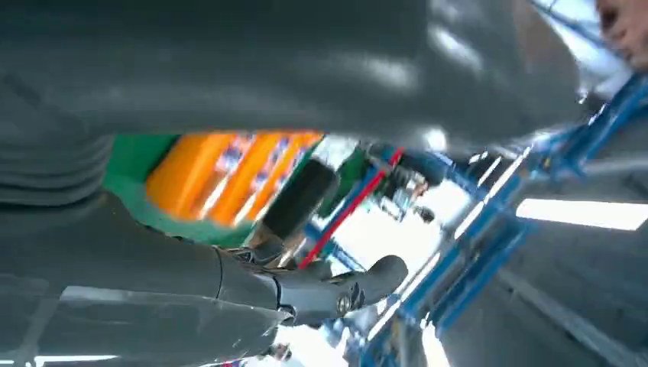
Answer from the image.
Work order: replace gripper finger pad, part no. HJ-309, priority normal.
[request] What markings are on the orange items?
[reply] They have blurry white and dark markings.
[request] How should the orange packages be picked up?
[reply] Gently, without crushing them.
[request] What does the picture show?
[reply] A blurry, tilted view past dark gripper parts shows orange items against something green, with blue metal framing and bright lights in an indoor workspace.
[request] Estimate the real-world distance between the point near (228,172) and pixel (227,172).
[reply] 0.3 centimetres
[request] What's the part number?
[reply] The part number is HJ-309.
